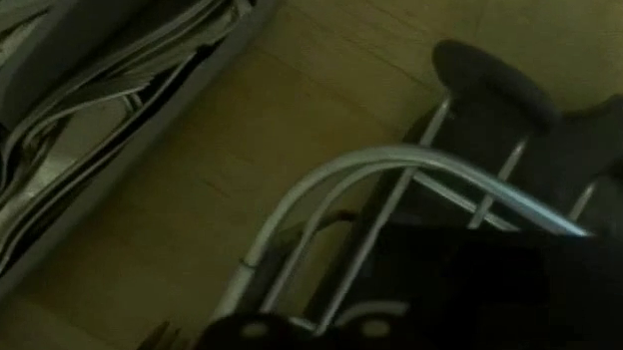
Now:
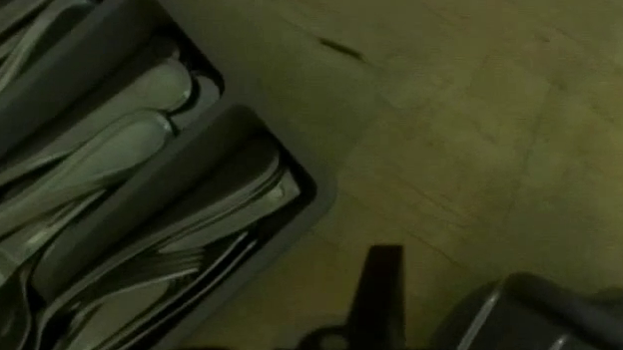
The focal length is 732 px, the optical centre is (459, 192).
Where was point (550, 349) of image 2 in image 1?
[506, 164]
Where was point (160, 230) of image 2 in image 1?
[111, 55]
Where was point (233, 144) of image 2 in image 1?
out of view
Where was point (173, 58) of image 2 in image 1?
out of view
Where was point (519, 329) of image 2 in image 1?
[469, 132]
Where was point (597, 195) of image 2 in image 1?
[572, 4]
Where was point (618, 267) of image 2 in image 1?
[595, 83]
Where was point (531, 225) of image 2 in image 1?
[500, 40]
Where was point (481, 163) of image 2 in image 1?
out of view
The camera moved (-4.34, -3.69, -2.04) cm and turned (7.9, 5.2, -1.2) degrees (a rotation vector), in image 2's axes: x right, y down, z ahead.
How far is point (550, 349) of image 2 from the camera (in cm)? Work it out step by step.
Same point in image 1: (506, 164)
Lens distortion: small
With the camera's turn undone = (506, 164) rotated by (-7.9, -5.2, 1.2) degrees = (439, 266)
Shift in x = 439 - 550 = -111 px
Pixels from centre = 439 - 459 = -20 px
Depth = (focal length * move right - pixels from centre * move ahead) / shift = (732 * (-4.34) - (-20) * (-2.04)) / (-111) = (-3176.88 - 40.8) / (-111) = -3217.68 / (-111) = 29.0 cm
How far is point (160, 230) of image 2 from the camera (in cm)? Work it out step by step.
Same point in image 1: (111, 55)
Lens distortion: small
With the camera's turn undone = (111, 55) rotated by (-7.9, -5.2, 1.2) degrees = (35, 145)
Shift in x = 35 - 160 = -125 px
Pixels from centre = 35 - 459 = -424 px
Depth = (focal length * move right - pixels from centre * move ahead) / shift = (732 * (-4.34) - (-424) * (-2.04)) / (-125) = (-3176.88 - 864.96) / (-125) = -4041.84 / (-125) = 32.3 cm
